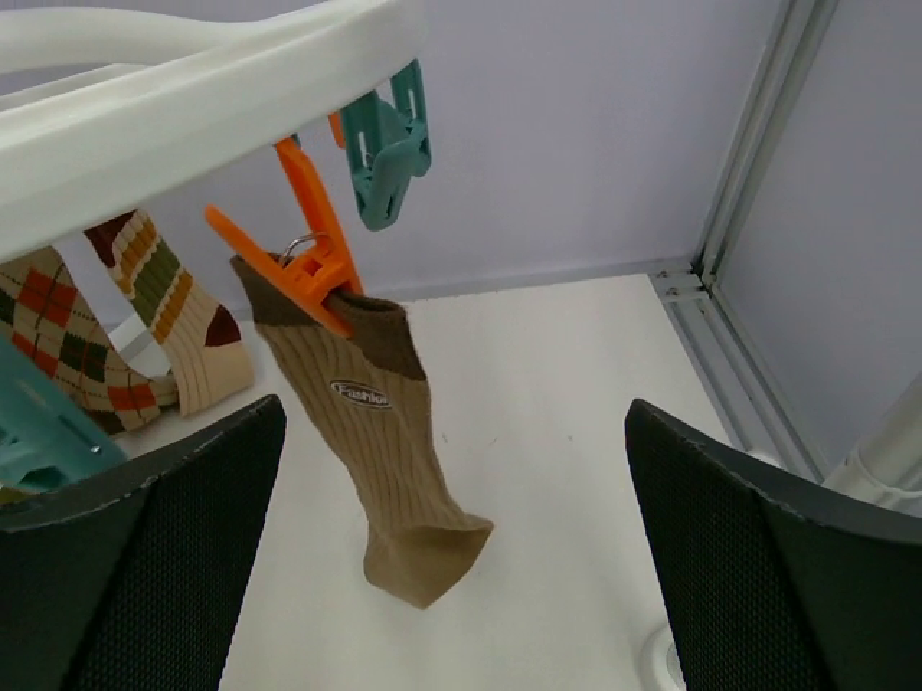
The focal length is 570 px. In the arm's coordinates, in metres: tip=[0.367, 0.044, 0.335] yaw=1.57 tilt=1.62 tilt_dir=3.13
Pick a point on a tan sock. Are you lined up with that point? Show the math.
Tan sock: at (363, 387)
Going straight down, the gripper lands at: (490, 688)
Error right in the image ≈ -0.035 m
Error up in the image ≈ 0.036 m
Image right, in the arm's axes = (cos(yaw), sin(yaw)) = (cos(1.57), sin(1.57)) = (0.001, 1.000)
Image up, in the arm's axes = (-sin(yaw), cos(yaw)) = (-1.000, 0.001)
Move = error right × image right + error up × image up = -0.035 × (0.001, 1.000) + 0.036 × (-1.000, 0.001) = (-0.036, -0.035) m
New position = tip + move = (0.367, 0.044) + (-0.036, -0.035) = (0.331, 0.009) m
Length of the move = √((-0.036)² + (-0.035)²) = 0.050 m
Lined up (within 0.02 m)? 0.050 ≥ 0.02, so no
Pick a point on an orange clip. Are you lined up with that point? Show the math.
Orange clip: at (324, 269)
Going straight down, the gripper lands at: (490, 688)
Error right in the image ≈ -0.034 m
Error up in the image ≈ 0.033 m
Image right, in the arm's axes = (cos(yaw), sin(yaw)) = (cos(1.57), sin(1.57)) = (0.001, 1.000)
Image up, in the arm's axes = (-sin(yaw), cos(yaw)) = (-1.000, 0.001)
Move = error right × image right + error up × image up = -0.034 × (0.001, 1.000) + 0.033 × (-1.000, 0.001) = (-0.033, -0.034) m
New position = tip + move = (0.367, 0.044) + (-0.033, -0.034) = (0.334, 0.010) m
Length of the move = √((-0.033)² + (-0.034)²) = 0.047 m
Lined up (within 0.02 m)? 0.047 ≥ 0.02, so no
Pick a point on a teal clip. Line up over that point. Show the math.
Teal clip: at (389, 151)
Going straight down, the gripper lands at: (490, 688)
Error right in the image ≈ -0.019 m
Error up in the image ≈ 0.079 m
Image right, in the arm's axes = (cos(yaw), sin(yaw)) = (cos(1.57), sin(1.57)) = (0.001, 1.000)
Image up, in the arm's axes = (-sin(yaw), cos(yaw)) = (-1.000, 0.001)
Move = error right × image right + error up × image up = -0.019 × (0.001, 1.000) + 0.079 × (-1.000, 0.001) = (-0.079, -0.019) m
New position = tip + move = (0.367, 0.044) + (-0.079, -0.019) = (0.288, 0.025) m
Length of the move = √((-0.079)² + (-0.019)²) = 0.081 m
Lined up before the move (within 0.02 m)? 0.081 ≥ 0.02, so no
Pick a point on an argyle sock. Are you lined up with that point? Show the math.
Argyle sock: at (196, 331)
Going straight down, the gripper lands at: (490, 688)
Error right in the image ≈ -0.243 m
Error up in the image ≈ 0.250 m
Image right, in the arm's axes = (cos(yaw), sin(yaw)) = (cos(1.57), sin(1.57)) = (0.001, 1.000)
Image up, in the arm's axes = (-sin(yaw), cos(yaw)) = (-1.000, 0.001)
Move = error right × image right + error up × image up = -0.243 × (0.001, 1.000) + 0.250 × (-1.000, 0.001) = (-0.250, -0.243) m
New position = tip + move = (0.367, 0.044) + (-0.250, -0.243) = (0.117, -0.199) m
Length of the move = √((-0.250)² + (-0.243)²) = 0.349 m
Lined up (within 0.02 m)? 0.349 ≥ 0.02, so no
